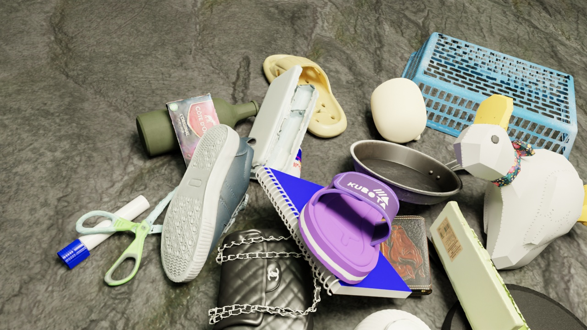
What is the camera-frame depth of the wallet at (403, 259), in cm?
62.2
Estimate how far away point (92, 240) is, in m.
0.581
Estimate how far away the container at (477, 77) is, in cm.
88.4
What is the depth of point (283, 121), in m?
0.688
